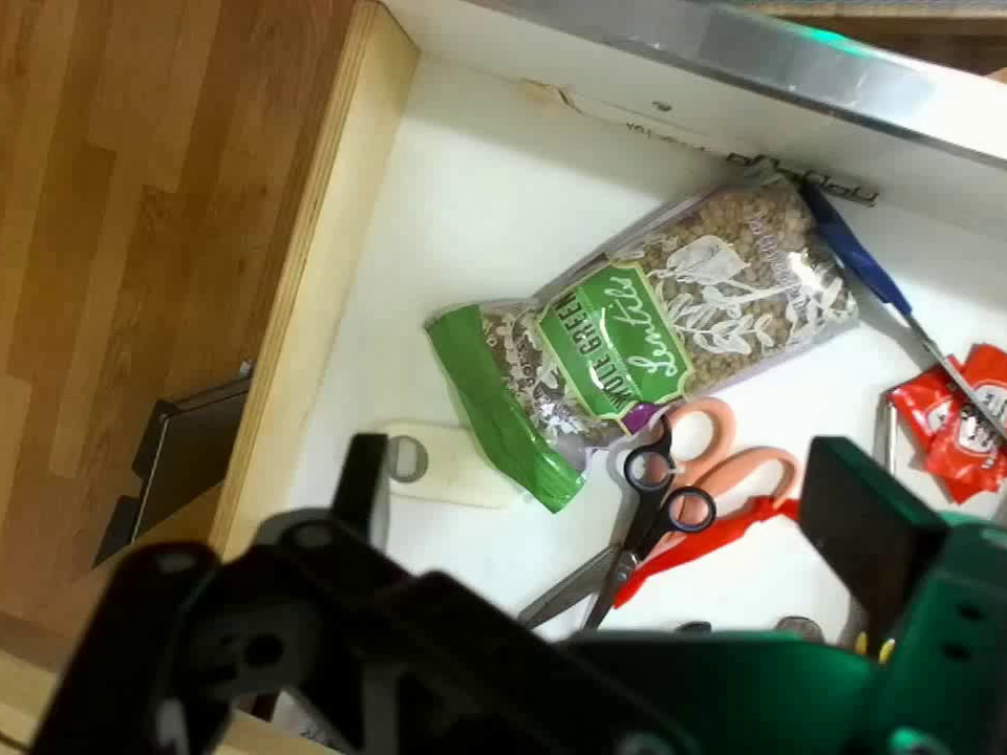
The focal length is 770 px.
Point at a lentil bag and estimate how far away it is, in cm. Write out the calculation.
Position in the image: (640, 326)
Edge pixels: (470, 426), (827, 248)
Apparent span = √((827 − 470)² + (426 − 248)²) = 399 px
True span ≈ 21.1 cm
Distance = focal length × true span / apparent span = 770 × 21.1 / 399 = 40.7 cm
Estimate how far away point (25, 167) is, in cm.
134.8
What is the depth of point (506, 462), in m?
0.448
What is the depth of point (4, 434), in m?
1.450
